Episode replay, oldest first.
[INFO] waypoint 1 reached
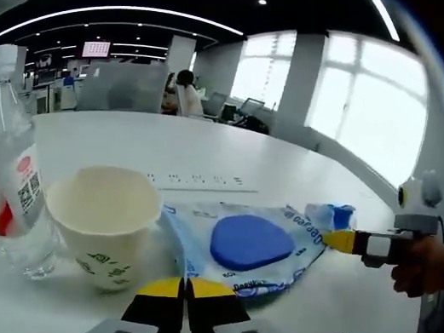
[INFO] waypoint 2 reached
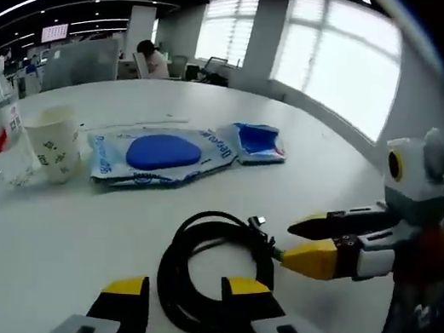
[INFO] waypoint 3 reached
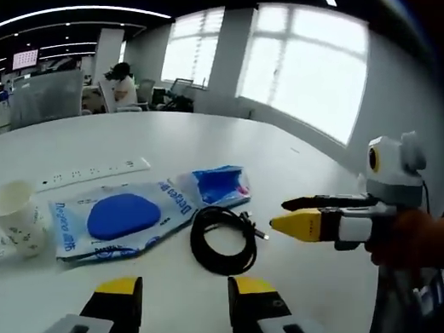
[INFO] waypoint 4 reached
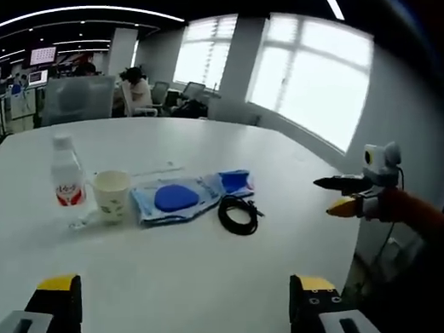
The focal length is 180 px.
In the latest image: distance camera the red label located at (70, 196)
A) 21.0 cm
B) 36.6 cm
A)
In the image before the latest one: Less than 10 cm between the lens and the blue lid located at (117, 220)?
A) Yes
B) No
B)
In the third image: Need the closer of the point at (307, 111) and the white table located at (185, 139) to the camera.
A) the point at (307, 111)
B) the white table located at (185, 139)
B)
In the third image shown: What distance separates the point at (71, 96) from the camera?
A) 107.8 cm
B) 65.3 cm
B)
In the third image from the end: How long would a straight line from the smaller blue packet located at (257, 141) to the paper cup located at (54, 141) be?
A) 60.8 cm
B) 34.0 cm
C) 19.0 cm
B)
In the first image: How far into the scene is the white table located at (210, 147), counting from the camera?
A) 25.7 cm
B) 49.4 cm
B)
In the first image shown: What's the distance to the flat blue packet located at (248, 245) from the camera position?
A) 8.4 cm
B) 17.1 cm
B)
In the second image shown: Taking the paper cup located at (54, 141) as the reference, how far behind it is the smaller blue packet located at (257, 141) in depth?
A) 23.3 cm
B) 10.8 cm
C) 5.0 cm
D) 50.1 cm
A)
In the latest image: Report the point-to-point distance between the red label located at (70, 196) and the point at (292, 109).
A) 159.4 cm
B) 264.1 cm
B)
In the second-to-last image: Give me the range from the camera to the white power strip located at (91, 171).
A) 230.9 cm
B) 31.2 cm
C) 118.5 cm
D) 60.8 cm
B)
